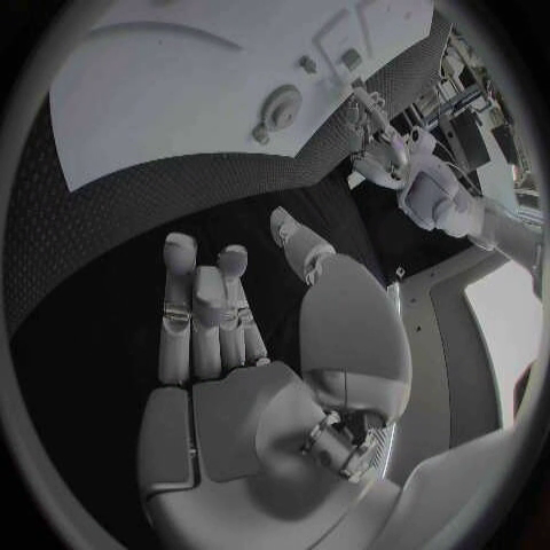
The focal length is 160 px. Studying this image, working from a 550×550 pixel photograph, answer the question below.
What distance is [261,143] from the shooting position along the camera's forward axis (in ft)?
0.608

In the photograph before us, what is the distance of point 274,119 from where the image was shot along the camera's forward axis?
0.160m

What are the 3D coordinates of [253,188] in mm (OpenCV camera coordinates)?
(-42, -169, 354)

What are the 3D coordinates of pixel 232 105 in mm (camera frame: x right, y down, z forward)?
(-42, -146, 125)

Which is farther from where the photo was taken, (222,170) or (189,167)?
(222,170)

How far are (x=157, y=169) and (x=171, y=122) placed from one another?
0.053 m

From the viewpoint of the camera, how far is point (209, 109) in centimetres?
11.3

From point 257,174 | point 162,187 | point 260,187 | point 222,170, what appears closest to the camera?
point 162,187

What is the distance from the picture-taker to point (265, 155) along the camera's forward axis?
0.837 feet

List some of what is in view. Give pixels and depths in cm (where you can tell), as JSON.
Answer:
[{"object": "board", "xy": [172, 80]}, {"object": "disc", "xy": [279, 109], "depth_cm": 14.9}]

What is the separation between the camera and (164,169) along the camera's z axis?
0.455 feet

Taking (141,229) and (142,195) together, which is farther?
(141,229)

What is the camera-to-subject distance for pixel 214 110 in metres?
0.118

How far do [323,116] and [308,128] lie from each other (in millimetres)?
37

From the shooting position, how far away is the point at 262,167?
0.961ft

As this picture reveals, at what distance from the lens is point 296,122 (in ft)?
0.687

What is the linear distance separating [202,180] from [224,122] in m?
0.089

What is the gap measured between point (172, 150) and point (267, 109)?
117mm
